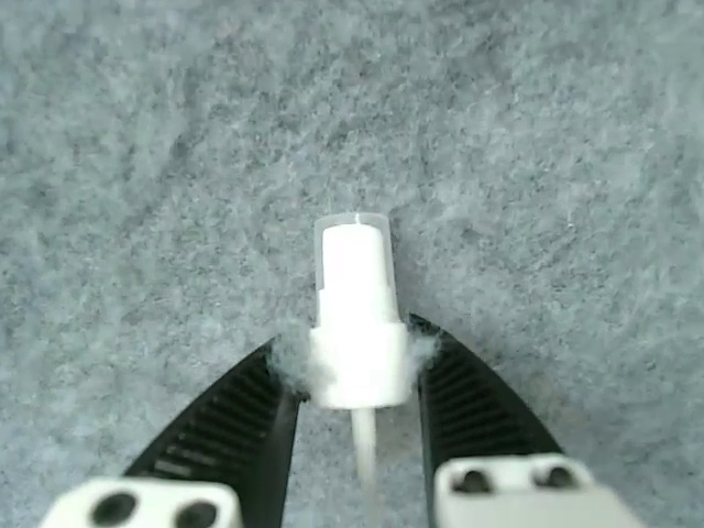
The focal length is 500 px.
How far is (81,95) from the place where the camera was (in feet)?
0.370

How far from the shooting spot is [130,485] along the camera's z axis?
0.243 feet

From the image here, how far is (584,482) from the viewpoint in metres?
0.071

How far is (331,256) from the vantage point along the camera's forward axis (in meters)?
0.111

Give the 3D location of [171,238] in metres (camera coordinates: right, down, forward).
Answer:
(-0.046, -0.007, 0.126)

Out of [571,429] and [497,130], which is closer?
[497,130]

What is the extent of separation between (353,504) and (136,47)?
146 millimetres

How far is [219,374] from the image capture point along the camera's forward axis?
143 millimetres

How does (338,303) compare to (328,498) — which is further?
(328,498)

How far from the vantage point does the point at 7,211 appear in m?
0.125

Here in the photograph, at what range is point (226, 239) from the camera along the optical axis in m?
0.126

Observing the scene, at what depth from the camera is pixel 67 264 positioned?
13.0 centimetres

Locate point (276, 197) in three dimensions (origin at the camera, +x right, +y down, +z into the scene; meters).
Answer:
(-0.019, -0.016, 0.121)

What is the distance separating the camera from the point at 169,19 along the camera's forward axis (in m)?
0.106

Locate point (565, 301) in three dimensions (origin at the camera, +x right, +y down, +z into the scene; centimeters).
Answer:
(5.6, 1.0, 13.1)

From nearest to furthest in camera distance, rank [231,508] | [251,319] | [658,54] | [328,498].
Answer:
1. [231,508]
2. [658,54]
3. [251,319]
4. [328,498]

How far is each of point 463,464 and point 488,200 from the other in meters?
0.066

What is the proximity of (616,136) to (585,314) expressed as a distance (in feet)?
0.152

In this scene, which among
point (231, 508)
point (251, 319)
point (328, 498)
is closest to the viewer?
point (231, 508)

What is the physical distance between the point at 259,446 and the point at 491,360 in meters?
0.074

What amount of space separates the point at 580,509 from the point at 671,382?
3.80 inches

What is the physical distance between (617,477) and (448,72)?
0.441ft

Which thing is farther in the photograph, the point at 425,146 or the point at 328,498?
the point at 328,498
